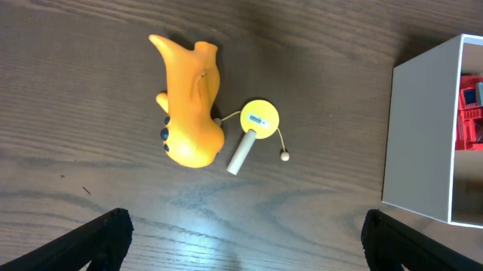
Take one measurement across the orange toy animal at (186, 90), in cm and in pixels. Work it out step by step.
Actual size: about 13.0 cm
Endpoints: (183, 48), (193, 167)
Apparent size = sqrt((193 - 183)^2 + (167 - 48)^2) = 119 px
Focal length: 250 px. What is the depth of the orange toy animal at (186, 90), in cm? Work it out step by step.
Depth = focal length * actual size / apparent size = 250 * 13.0 / 119 = 27.3 cm
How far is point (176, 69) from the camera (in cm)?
26.0
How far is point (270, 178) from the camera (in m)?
0.32
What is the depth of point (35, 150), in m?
0.30
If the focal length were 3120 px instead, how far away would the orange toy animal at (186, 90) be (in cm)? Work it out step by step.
Depth = focal length * actual size / apparent size = 3120 * 13.0 / 119 = 340.8 cm
